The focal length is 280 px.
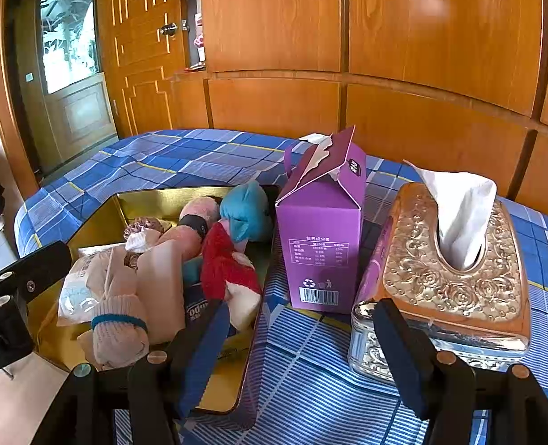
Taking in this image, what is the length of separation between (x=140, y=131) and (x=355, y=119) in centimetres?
156.4

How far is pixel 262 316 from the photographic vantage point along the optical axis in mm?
209

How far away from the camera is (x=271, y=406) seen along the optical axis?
0.580 feet

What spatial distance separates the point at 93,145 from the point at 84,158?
0.22 metres

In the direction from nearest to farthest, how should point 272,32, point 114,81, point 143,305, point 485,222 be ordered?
1. point 485,222
2. point 143,305
3. point 272,32
4. point 114,81

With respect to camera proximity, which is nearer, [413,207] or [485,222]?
[485,222]

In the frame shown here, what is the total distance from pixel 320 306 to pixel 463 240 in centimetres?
13.7

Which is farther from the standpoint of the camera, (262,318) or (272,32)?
(272,32)

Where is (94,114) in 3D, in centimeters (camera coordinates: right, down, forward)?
(-233.3, -137.0, 278.6)

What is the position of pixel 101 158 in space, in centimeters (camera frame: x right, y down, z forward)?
(-51.4, -18.8, 68.2)

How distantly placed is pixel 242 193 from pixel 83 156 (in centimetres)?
346.9

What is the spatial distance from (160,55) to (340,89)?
46.15 inches

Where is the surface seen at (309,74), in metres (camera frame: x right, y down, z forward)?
(0.067, -0.310, 0.512)

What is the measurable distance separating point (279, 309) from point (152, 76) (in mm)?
1530

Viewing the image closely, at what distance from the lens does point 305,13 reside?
430 millimetres

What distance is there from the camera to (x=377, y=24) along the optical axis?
0.38 metres

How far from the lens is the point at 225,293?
0.662 feet

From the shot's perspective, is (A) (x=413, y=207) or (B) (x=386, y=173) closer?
(A) (x=413, y=207)

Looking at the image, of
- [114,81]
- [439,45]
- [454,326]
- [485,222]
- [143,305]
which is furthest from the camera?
[114,81]

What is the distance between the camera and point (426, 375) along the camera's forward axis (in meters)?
0.06

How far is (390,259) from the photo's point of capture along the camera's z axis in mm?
164

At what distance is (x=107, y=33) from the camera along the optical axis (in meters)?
1.26

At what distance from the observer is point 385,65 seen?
0.42m
